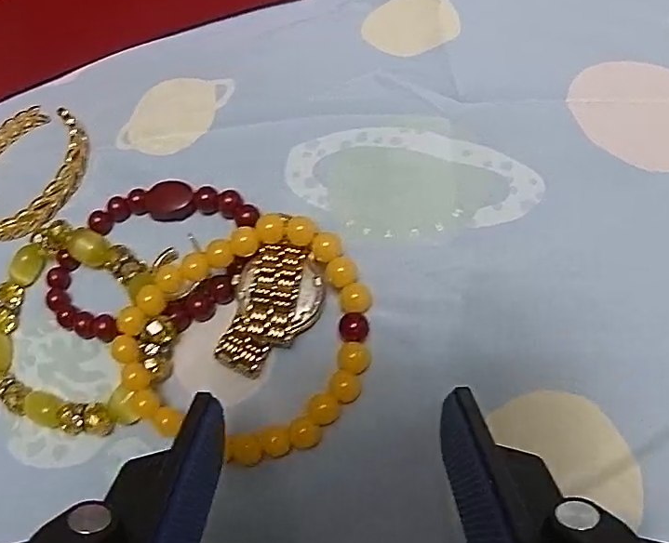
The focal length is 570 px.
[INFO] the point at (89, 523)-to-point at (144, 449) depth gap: 2.7 inches.
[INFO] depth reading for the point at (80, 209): 7.1 inches.
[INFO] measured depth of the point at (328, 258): 5.9 inches.
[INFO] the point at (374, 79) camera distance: 7.0 inches.
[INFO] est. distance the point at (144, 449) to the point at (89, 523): 2.7 inches.
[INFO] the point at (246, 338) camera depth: 5.7 inches.
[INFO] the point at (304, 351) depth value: 5.7 inches.
